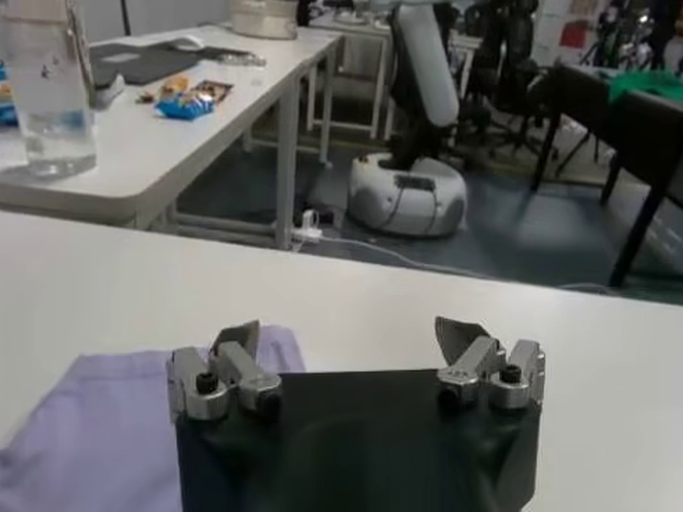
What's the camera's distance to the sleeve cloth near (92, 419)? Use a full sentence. The sleeve cloth near (92, 419) lies at roughly 0.26 meters from the camera.
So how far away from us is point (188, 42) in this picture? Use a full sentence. Point (188, 42) lies at roughly 1.39 meters from the camera.
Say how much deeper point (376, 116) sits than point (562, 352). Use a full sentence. In this image, point (376, 116) is behind point (562, 352) by roughly 3.17 meters.
